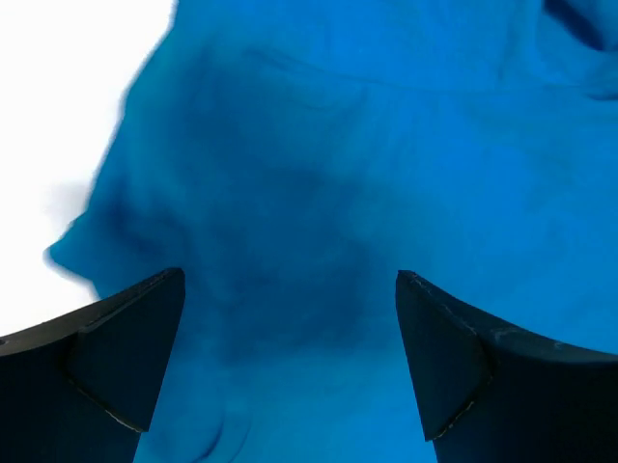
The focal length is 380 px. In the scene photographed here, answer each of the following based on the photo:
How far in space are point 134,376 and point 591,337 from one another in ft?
0.749

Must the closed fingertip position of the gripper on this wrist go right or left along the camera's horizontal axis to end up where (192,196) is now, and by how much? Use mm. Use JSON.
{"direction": "left", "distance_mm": 43}

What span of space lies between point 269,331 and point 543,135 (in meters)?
0.157

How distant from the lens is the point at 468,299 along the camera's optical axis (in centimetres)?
19.4

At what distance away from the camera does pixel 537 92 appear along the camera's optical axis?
0.159 meters

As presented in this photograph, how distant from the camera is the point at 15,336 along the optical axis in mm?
83

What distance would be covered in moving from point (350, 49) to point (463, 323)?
0.373 ft

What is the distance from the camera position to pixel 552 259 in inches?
7.37

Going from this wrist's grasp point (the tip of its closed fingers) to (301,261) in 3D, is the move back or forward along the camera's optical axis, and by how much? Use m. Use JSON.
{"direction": "forward", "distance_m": 0.033}

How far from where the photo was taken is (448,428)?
0.314 ft

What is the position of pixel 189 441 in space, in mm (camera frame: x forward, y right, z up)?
(222, -66, -122)

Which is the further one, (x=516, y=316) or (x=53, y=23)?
(x=516, y=316)

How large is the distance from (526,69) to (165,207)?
165mm

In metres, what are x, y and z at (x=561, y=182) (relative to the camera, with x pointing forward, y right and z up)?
(0.173, 0.120, 0.024)

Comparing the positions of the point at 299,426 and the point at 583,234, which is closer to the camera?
the point at 583,234

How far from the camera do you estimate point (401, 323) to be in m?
0.142

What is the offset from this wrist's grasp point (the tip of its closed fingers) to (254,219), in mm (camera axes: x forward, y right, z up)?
(24, -16, 24)

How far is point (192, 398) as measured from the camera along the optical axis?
21.0 cm

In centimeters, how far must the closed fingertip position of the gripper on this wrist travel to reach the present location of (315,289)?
4.2

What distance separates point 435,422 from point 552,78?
0.479 ft

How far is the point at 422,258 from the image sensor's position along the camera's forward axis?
0.184 meters

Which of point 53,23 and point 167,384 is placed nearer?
point 53,23

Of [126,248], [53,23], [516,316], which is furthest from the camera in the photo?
[516,316]

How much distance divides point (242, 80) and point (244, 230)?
64 millimetres

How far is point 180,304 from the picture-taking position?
148mm

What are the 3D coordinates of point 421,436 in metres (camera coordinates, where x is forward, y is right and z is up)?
(0.225, 0.072, -0.121)

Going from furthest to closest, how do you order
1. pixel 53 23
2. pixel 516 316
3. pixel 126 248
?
pixel 516 316 > pixel 126 248 > pixel 53 23
